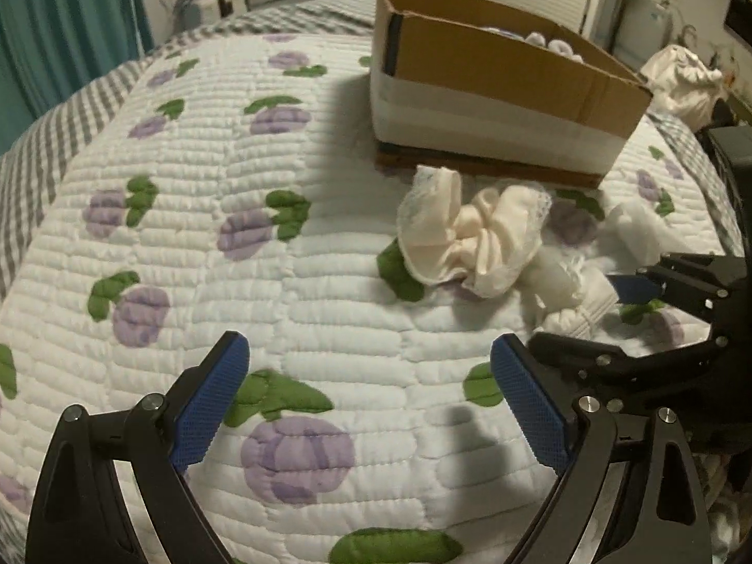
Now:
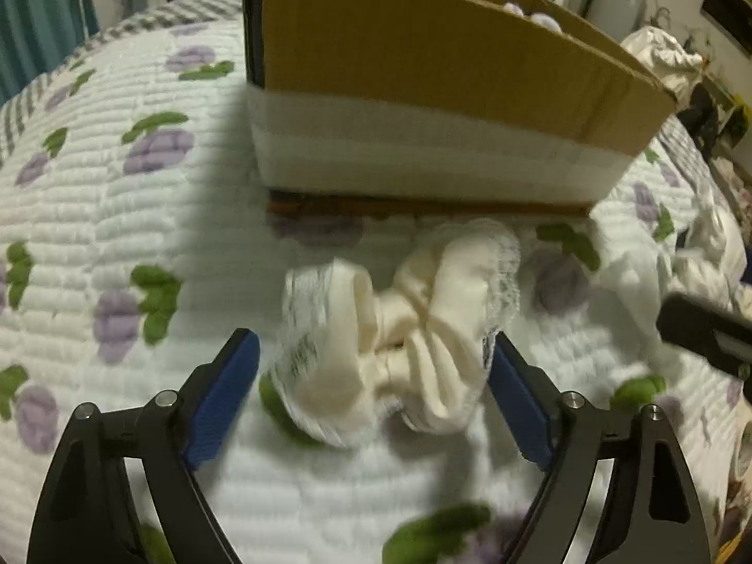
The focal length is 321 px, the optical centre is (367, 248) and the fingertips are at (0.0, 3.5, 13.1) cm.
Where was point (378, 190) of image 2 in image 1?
[454, 149]
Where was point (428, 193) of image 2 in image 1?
[484, 154]
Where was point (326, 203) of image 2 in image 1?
[416, 159]
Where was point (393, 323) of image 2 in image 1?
[468, 219]
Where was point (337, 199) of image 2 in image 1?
[424, 155]
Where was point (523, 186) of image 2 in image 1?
[546, 153]
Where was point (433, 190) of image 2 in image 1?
[488, 152]
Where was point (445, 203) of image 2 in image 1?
[495, 163]
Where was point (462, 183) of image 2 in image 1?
[507, 148]
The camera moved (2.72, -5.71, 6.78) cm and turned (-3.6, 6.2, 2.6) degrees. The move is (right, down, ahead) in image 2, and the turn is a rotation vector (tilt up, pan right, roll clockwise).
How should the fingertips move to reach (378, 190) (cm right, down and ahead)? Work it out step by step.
In image 1: (454, 149)
Lens distortion: too large to triangulate
Estimated depth ≈ 13.8 cm
Right of the camera = (x - centre x) · depth / focal length = (378 - 367) · 13.8 / 321 = 0.5 cm
Down from the camera = (y - centre y) · depth / focal length = (190 - 248) · 13.8 / 321 = -2.5 cm
Offset = (right, down, depth) - fingertips = (0.5, -2.5, 13.8) - (0.0, 3.5, 13.1) = (0.5, -6.0, 0.7) cm
If I closed now, would that point be between the fingertips? no
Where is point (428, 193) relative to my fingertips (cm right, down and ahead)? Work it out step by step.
In image 1: (484, 154)
Lens distortion: too large to triangulate
Estimated depth ≈ 14.3 cm
Right of the camera = (x - centre x) · depth / focal length = (428 - 367) · 14.3 / 321 = 2.7 cm
Down from the camera = (y - centre y) · depth / focal length = (193 - 248) · 14.3 / 321 = -2.5 cm
Offset = (right, down, depth) - fingertips = (2.7, -2.5, 14.3) - (0.0, 3.5, 13.1) = (2.7, -6.0, 1.2) cm
If I closed now, would that point be between the fingertips? no
